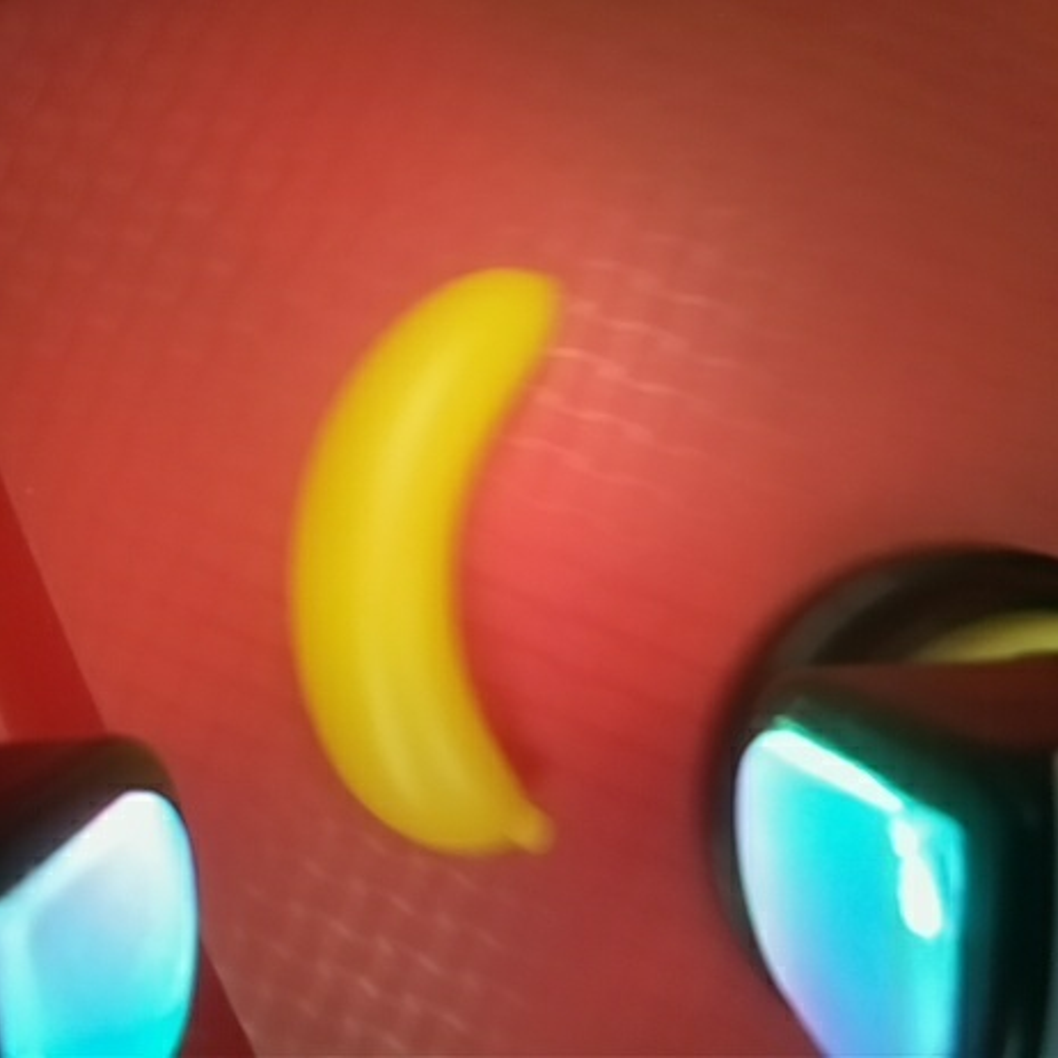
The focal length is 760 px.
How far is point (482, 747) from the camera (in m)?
0.11
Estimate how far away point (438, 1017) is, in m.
0.13
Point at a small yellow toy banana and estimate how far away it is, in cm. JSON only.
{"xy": [411, 427], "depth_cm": 10.7}
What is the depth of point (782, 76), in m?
0.13
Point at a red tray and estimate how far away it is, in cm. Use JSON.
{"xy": [885, 227], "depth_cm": 12.6}
